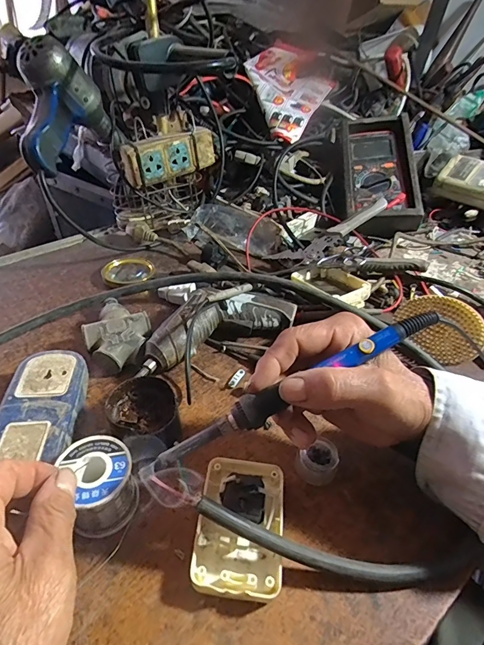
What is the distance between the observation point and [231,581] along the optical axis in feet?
0.796

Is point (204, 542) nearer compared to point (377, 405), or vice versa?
point (377, 405)

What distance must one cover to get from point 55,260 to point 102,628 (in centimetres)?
45.4

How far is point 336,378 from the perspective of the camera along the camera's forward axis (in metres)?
0.221

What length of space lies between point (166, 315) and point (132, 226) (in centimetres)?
18.7

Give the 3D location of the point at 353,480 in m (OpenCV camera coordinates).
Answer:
(0.093, 0.132, 0.314)

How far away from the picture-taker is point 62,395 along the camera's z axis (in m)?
0.324

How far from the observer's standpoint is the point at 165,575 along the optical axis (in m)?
0.256

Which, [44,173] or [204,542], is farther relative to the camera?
[44,173]

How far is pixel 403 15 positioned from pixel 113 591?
1.375m

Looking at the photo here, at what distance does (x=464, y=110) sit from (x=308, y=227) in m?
0.467

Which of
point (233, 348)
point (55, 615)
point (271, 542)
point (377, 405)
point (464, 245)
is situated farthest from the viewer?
point (464, 245)

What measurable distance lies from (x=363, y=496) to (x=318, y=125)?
2.311 feet

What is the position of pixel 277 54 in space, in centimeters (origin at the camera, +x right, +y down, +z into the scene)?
(6.6, -49.4, 69.6)

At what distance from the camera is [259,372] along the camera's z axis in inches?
9.58

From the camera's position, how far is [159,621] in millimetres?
237

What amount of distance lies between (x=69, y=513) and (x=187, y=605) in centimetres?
10.5

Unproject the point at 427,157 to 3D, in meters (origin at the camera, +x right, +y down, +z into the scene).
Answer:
(0.359, -0.320, 0.732)

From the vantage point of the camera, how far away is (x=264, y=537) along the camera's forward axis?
248mm

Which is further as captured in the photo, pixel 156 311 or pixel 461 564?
pixel 156 311

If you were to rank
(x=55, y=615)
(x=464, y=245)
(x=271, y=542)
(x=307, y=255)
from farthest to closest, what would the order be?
(x=464, y=245) > (x=307, y=255) > (x=271, y=542) > (x=55, y=615)

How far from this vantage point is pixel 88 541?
0.267m

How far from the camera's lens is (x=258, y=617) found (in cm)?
24.1
